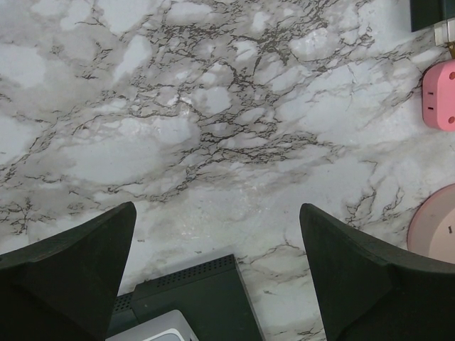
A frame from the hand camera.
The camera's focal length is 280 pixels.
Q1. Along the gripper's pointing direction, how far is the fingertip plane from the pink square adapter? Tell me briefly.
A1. Around 0.111 meters forward.

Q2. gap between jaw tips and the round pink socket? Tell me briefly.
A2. Around 0.212 meters, I'd say.

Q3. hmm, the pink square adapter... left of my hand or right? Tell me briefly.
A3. Hmm, right.

